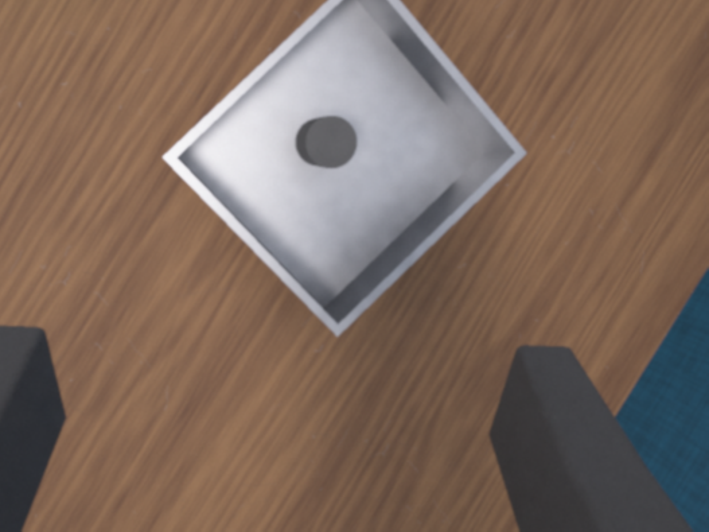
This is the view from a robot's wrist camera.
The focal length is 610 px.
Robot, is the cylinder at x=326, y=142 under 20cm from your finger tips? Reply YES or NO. NO
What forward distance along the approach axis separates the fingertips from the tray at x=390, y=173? about 27.6cm
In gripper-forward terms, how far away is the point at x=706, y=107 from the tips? about 33.2cm
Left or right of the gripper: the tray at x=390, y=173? right
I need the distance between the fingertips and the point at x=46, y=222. about 30.5cm
